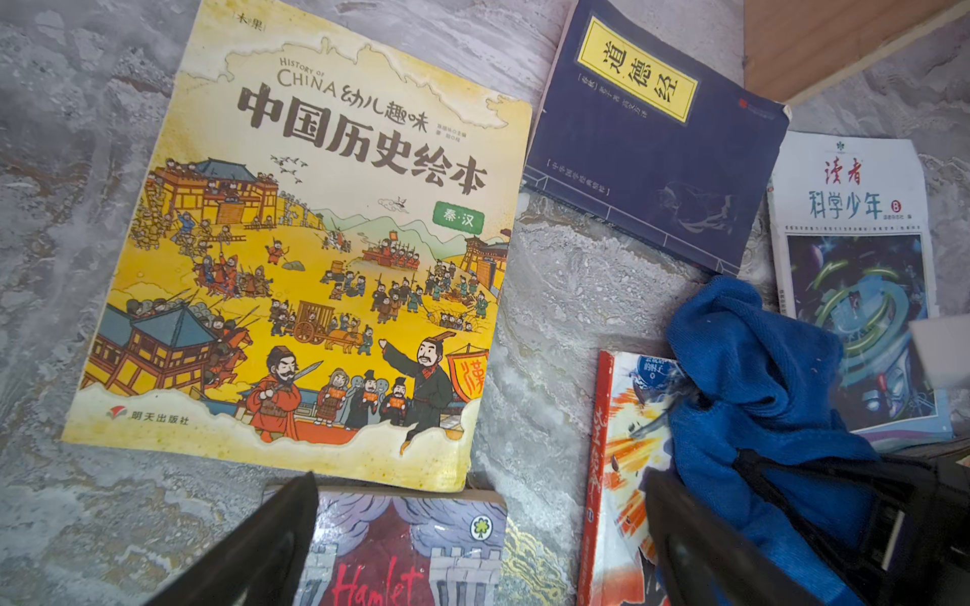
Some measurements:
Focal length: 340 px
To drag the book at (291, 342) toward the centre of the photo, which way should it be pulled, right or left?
right
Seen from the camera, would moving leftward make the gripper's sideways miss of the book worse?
no
